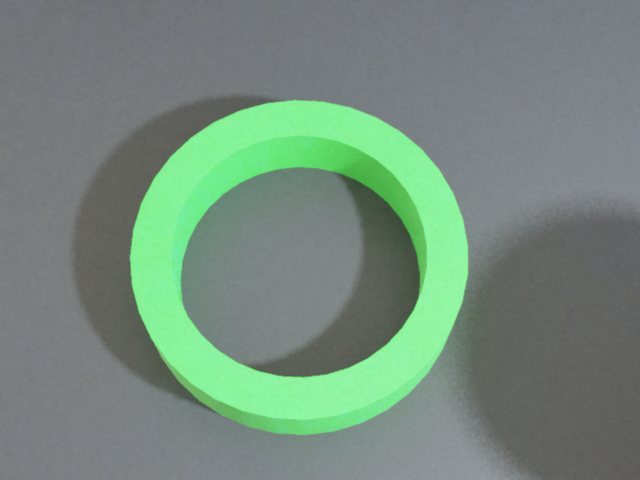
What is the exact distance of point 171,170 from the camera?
342mm

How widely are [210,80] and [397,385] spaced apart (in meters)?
0.13

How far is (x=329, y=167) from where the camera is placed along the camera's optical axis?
36.6 cm

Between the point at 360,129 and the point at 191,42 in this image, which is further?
the point at 191,42

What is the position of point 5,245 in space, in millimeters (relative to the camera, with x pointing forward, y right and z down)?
(359, -100, 2)

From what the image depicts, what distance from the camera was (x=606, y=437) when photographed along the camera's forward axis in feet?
1.11

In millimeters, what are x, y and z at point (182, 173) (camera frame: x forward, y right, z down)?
(342, -42, -20)

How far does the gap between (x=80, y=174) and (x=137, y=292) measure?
59 millimetres

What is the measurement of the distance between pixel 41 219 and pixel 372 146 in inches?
4.31

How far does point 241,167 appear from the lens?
357 millimetres

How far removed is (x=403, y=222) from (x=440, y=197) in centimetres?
2.5

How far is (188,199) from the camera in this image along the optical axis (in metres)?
0.34

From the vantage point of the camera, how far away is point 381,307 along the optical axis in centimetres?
35.3

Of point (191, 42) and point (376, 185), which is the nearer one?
point (376, 185)

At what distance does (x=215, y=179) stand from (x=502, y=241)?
0.307 ft

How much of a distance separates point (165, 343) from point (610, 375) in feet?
0.45

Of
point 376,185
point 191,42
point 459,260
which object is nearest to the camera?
point 459,260

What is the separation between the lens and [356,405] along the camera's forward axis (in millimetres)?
318

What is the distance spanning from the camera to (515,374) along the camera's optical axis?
1.135ft

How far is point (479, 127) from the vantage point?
0.37m

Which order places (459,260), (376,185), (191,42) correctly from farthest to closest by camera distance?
(191,42) > (376,185) > (459,260)

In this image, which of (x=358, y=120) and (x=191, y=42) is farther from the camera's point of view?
(x=191, y=42)

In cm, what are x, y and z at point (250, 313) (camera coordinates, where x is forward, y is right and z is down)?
(35.2, -2.2, 2.3)
